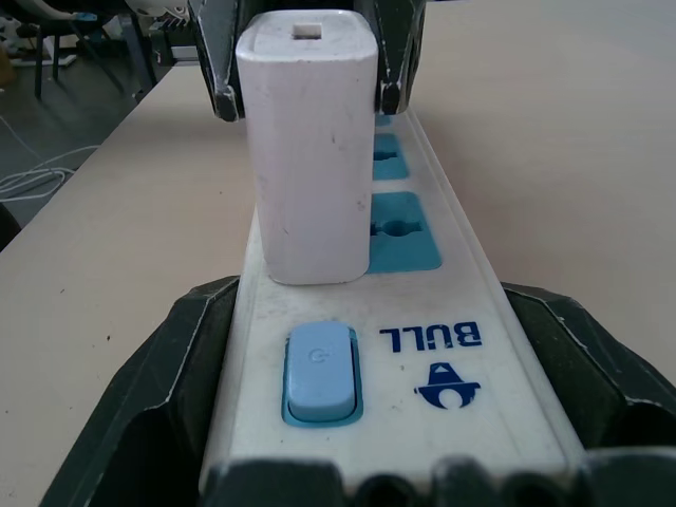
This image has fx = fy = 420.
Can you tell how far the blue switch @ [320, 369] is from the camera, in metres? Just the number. 0.070
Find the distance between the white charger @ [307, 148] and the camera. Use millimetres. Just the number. 73
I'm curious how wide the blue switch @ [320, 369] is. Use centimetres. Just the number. 1.1
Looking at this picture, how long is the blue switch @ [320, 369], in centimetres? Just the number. 1.7
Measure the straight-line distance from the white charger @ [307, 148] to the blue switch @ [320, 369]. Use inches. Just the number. 1.5
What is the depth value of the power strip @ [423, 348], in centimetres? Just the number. 7.5
